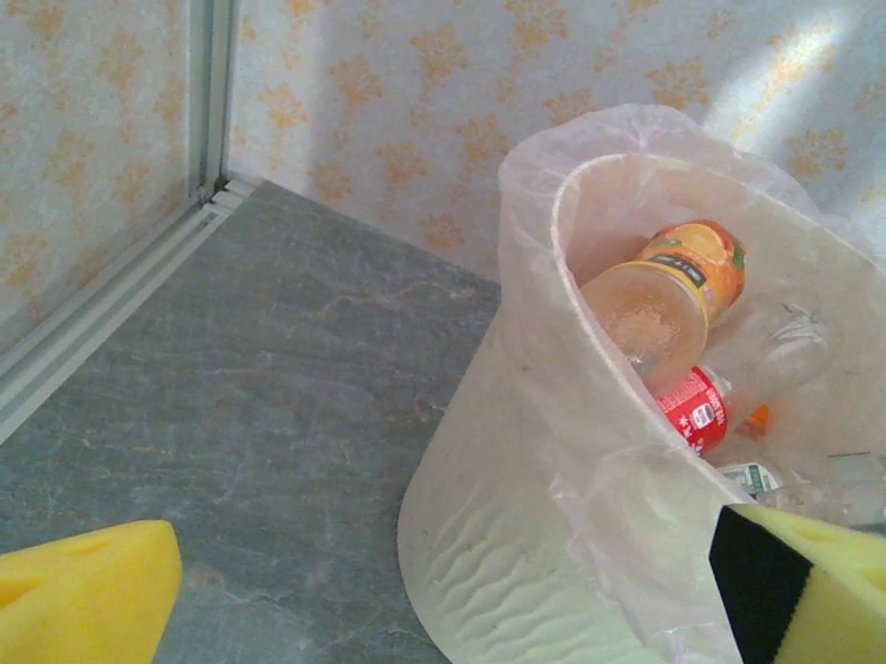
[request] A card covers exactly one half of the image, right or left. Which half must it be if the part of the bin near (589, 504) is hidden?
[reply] Right
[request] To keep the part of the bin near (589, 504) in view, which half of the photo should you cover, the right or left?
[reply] Left
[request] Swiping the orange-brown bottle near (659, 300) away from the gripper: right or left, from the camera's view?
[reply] Right
